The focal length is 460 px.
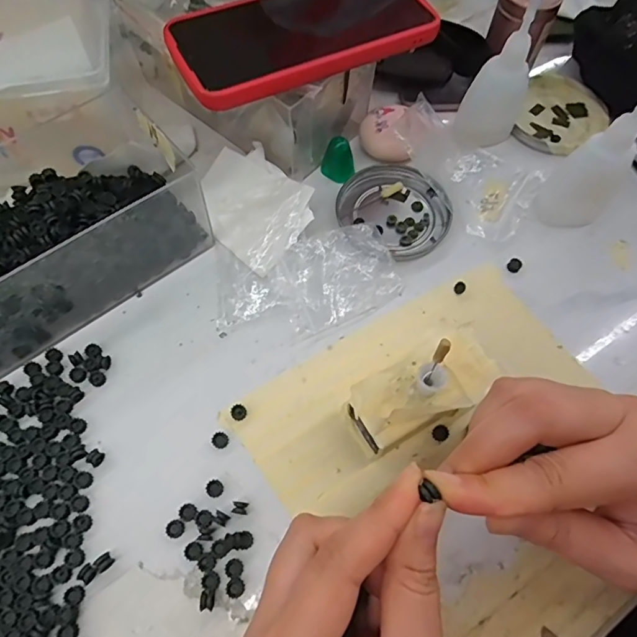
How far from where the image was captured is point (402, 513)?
6.36 inches

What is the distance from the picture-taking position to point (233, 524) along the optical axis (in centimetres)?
24.3

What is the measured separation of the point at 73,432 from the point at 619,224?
0.385 meters

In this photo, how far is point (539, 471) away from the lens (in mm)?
167

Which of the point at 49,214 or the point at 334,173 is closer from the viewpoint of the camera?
the point at 49,214

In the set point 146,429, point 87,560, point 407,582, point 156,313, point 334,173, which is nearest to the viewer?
point 407,582

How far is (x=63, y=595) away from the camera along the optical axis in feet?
0.744

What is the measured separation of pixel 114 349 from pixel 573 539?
25.5cm

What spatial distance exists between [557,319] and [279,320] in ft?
0.588

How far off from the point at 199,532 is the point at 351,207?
9.05 inches

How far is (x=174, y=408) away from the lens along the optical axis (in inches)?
10.67

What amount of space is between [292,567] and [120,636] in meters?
0.119

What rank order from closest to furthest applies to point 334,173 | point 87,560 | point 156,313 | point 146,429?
point 87,560
point 146,429
point 156,313
point 334,173

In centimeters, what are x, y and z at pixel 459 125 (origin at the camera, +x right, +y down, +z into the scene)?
(10.8, -14.8, 35.6)

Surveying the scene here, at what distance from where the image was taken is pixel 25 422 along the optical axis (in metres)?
0.263

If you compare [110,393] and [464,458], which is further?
[110,393]

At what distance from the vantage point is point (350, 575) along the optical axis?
0.151 m

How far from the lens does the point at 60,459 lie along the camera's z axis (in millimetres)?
254

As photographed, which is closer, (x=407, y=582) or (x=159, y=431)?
(x=407, y=582)

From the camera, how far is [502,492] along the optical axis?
0.540 feet

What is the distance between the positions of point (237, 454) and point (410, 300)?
145 mm

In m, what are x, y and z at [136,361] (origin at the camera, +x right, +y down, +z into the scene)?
(-0.111, 0.026, 0.283)

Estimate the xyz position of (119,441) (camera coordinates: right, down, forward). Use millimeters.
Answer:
(-112, 69, 262)
